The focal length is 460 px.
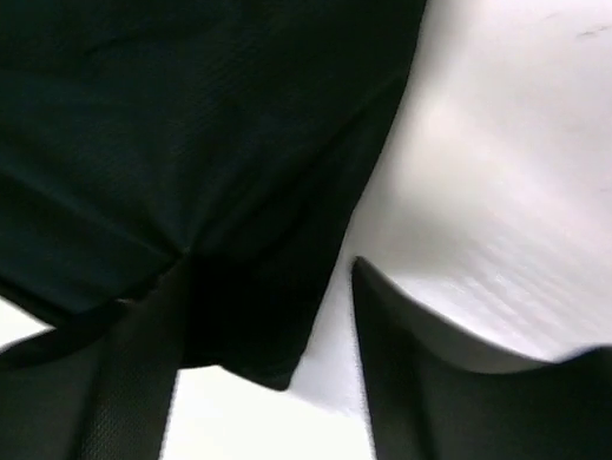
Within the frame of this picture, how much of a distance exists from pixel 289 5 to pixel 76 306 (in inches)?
5.05

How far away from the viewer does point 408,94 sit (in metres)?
0.128

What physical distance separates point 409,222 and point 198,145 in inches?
2.67

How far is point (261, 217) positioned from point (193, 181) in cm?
2.4

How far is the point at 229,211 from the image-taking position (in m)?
0.143

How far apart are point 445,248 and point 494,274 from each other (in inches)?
0.67

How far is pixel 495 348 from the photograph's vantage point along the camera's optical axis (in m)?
0.080

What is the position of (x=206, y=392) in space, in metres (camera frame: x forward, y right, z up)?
(0.185, -0.039, -0.064)

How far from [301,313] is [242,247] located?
0.032 meters

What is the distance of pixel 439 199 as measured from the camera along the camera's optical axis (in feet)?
0.451

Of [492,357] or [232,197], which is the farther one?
[232,197]

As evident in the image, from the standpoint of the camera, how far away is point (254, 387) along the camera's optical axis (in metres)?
0.179

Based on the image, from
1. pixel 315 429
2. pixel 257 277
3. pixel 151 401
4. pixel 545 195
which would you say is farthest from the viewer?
pixel 315 429

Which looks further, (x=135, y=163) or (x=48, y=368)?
(x=135, y=163)

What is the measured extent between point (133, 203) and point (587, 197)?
0.444 feet

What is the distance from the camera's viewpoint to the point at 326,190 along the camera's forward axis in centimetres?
13.9

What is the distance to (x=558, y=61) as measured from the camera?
0.118 meters

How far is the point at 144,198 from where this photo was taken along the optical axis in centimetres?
14.7

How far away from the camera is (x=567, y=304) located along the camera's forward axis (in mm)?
143

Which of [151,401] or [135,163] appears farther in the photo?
[135,163]

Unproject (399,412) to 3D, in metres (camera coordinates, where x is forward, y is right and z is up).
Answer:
(0.086, 0.017, -0.033)

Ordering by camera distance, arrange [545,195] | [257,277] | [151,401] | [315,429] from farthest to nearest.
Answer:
1. [315,429]
2. [257,277]
3. [545,195]
4. [151,401]

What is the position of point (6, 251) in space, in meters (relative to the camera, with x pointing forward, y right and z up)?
(0.163, -0.108, -0.008)
